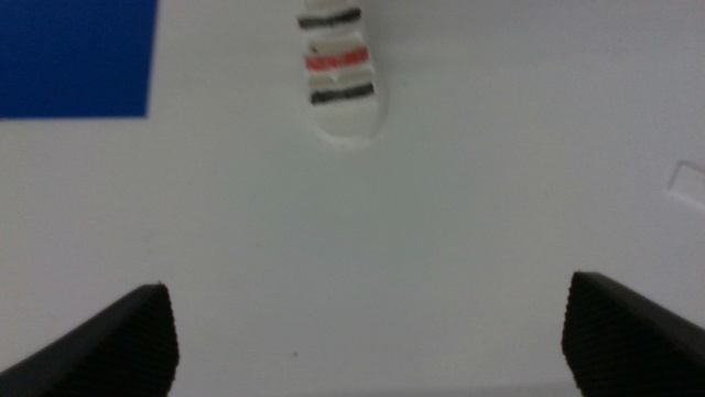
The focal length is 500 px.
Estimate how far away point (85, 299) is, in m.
0.326
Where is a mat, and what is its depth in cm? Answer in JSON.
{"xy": [72, 55], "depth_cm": 35.9}
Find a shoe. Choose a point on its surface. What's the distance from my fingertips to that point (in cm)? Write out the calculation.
Where the fingertips would meet: at (375, 335), depth ~ 11.9 cm
Shoe: at (343, 77), depth ~ 30.7 cm
Ahead = object depth - fingertip depth = 30.7 - 11.9 = 18.8 cm
Right of the fingertips ~ -0.9 cm
Down from the fingertips ~ -10.8 cm
Total distance = sqrt(ahead**2 + right**2 + down**2) = sqrt(18.8**2 + (-0.9)**2 + (-10.8)**2) = 21.7 cm
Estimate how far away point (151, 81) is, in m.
0.352
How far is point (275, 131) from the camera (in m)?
0.343
